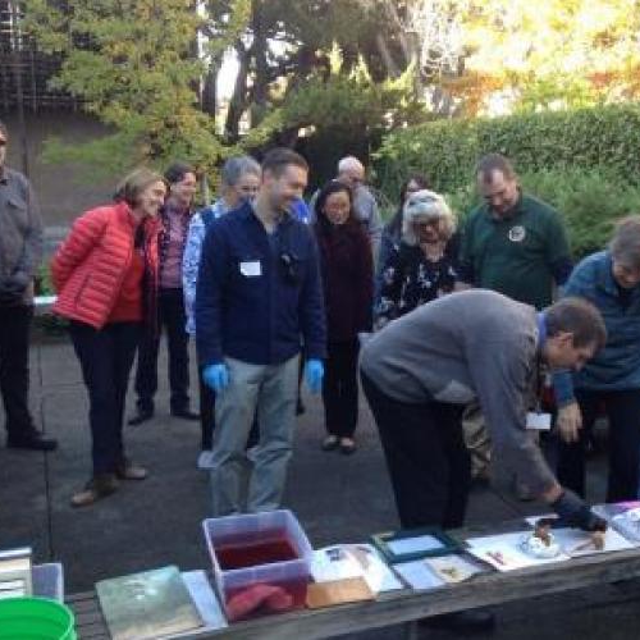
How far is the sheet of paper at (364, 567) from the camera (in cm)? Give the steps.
Edges: (310, 565), (404, 586)
Real size parallel to the image plane ≈ 34.6 cm
Size in pixels = √((404 − 310)² + (586 − 565)²) = 96 px
Focal length ≈ 840 px
Distance = focal length × real size / size in pixels = 840 × 34.6 / 96 = 302.8 cm
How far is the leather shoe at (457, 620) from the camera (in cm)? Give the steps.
Edges: (420, 625), (495, 619)
Real size parallel to the image plane ≈ 30.4 cm
Size in pixels = √((495 − 420)² + (625 − 619)²) = 75 px
Distance = focal length × real size / size in pixels = 840 × 30.4 / 75 = 340.5 cm
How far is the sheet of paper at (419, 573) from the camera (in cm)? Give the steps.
Edges: (392, 566), (446, 584)
Real size parallel to the image plane ≈ 20.0 cm
Size in pixels = √((446 − 392)² + (584 − 566)²) = 57 px
Distance = focal length × real size / size in pixels = 840 × 20.0 / 57 = 294.7 cm
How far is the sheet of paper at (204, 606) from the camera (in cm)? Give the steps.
Edges: (201, 569), (207, 631)
Real size parallel to the image plane ≈ 21.2 cm
Size in pixels = √((207 − 201)² + (631 − 569)²) = 62 px
Distance = focal length × real size / size in pixels = 840 × 21.2 / 62 = 287.2 cm
